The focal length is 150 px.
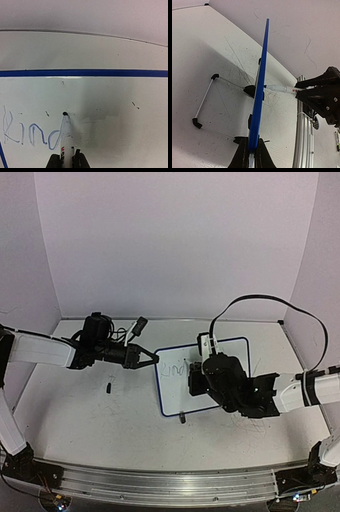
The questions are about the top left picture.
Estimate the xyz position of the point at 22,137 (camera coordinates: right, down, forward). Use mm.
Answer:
(-67, 59, 152)

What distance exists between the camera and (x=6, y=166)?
165 mm

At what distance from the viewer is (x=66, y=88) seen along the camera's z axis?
13.8 centimetres

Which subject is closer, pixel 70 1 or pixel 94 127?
pixel 94 127

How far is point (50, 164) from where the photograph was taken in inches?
3.03

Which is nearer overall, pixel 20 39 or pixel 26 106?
pixel 26 106

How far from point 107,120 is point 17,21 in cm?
68.7

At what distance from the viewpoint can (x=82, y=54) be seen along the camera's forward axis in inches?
18.65

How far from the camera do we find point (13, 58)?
478 mm

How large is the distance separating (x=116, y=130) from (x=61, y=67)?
12.44 inches

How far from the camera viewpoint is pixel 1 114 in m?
0.146

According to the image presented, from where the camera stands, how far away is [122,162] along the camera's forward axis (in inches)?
6.28

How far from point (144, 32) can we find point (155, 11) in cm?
10.0

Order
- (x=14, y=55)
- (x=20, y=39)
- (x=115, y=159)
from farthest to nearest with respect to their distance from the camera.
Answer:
(x=20, y=39)
(x=14, y=55)
(x=115, y=159)

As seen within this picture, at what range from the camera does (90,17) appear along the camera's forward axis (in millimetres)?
550

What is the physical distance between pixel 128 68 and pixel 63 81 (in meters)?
0.328

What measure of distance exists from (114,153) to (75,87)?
0.086 m

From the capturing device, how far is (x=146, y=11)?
466 millimetres

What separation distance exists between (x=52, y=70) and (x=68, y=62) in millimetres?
318

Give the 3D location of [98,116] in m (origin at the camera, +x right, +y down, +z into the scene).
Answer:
(0.014, 0.031, 0.145)

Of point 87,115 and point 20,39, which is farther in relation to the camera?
point 20,39

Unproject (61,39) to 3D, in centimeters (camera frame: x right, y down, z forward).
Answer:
(-8.3, -16.8, 54.7)

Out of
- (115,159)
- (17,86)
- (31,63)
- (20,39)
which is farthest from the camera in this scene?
(20,39)
